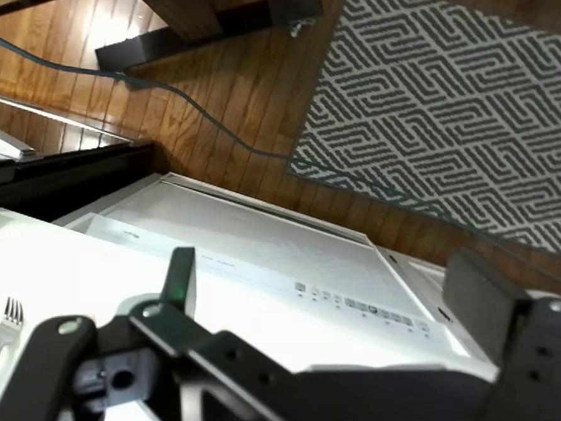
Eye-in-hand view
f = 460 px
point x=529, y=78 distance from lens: 1.28 meters
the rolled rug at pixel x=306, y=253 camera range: Not in the image
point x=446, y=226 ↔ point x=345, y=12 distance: 0.65 meters
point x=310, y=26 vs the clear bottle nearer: Clear bottle not found
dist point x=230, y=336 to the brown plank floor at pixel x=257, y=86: 1.25 meters
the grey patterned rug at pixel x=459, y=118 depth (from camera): 1.30 meters
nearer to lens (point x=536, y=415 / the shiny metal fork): Point x=536, y=415
